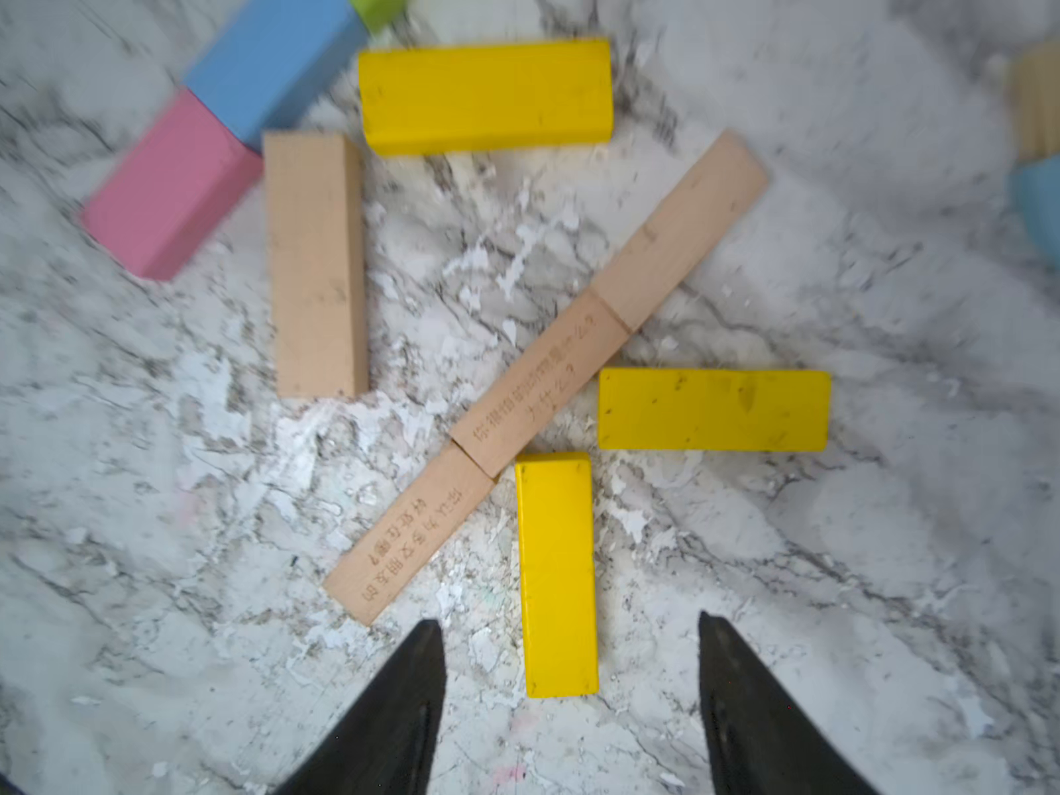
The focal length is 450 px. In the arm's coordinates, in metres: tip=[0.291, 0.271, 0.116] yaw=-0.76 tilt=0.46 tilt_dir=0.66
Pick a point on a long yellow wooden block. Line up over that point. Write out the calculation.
Long yellow wooden block: pixel (557, 572)
Spot straight below the gripper: (547, 529)
Error right in the image: about 0.005 m
Error up in the image: about -0.016 m
Image right, in the arm's axes = (cos(yaw), sin(yaw)) = (cos(-0.76), sin(-0.76)) = (0.725, -0.689)
Image up, in the arm's axes = (-sin(yaw), cos(yaw)) = (0.689, 0.725)
Move = error right * image right + error up * image up = 0.005 * (0.725, -0.689) + (-0.016) * (0.689, 0.725) = (-0.007, -0.015) m
New position = tip + move = (0.291, 0.271) + (-0.007, -0.015) = (0.284, 0.256) m
Length of the move = sqrt((-0.007)^2 + (-0.015)^2) = 0.017 m
Lined up before moving (within 0.02 m)? 0.017 < 0.02, so yes
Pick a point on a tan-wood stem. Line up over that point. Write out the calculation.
Tan-wood stem: pixel (544, 377)
Spot straight below the gripper: (547, 529)
Error right in the image: about -0.001 m
Error up in the image: about 0.056 m
Image right, in the arm's axes = (cos(yaw), sin(yaw)) = (cos(-0.76), sin(-0.76)) = (0.725, -0.689)
Image up, in the arm's axes = (-sin(yaw), cos(yaw)) = (0.689, 0.725)
Move = error right * image right + error up * image up = -0.001 * (0.725, -0.689) + 0.056 * (0.689, 0.725) = (0.038, 0.041) m
New position = tip + move = (0.291, 0.271) + (0.038, 0.041) = (0.329, 0.312) m
Length of the move = sqrt(0.038^2 + 0.041^2) = 0.056 m
Lined up before moving (within 0.02 m)? 0.056 >= 0.02, so no
